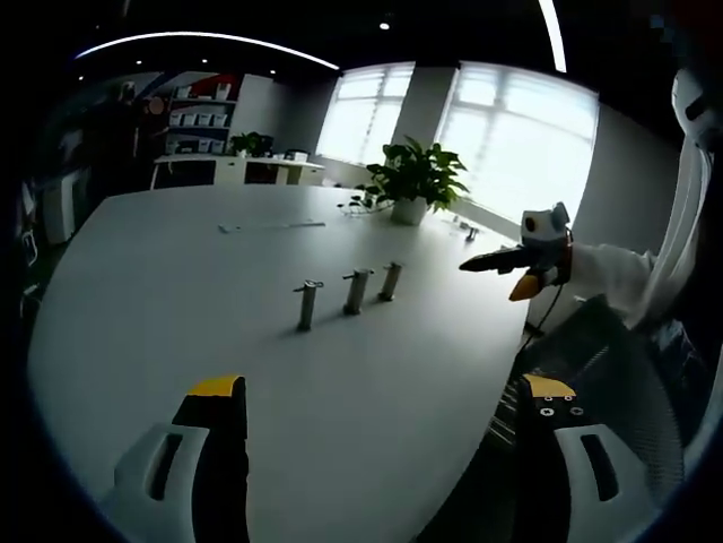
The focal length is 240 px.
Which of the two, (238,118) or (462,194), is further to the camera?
(238,118)

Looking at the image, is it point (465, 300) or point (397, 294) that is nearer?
point (397, 294)

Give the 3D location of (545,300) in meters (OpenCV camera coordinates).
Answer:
(1.720, 0.242, 2.011)

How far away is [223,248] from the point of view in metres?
0.383

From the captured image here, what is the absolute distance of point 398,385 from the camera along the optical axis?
0.782 ft

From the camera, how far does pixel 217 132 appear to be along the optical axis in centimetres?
339.6

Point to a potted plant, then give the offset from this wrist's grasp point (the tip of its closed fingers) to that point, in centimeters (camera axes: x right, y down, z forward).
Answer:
(416, 181), offset (14.7, -41.9, 74.0)

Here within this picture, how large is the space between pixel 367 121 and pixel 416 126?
40.74 inches

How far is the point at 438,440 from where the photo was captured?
18.4cm

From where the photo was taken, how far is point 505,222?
2186mm

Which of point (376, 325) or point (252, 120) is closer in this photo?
point (376, 325)

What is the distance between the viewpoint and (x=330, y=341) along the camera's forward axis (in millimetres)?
271

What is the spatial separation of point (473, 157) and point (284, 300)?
2.702 metres

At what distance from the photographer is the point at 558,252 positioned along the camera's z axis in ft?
0.950

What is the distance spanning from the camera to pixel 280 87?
3.875 meters

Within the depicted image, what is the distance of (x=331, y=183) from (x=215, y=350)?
3.972m

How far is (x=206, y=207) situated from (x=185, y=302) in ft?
1.513

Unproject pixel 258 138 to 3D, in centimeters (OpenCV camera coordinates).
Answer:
(-184.8, -214.9, 296.2)
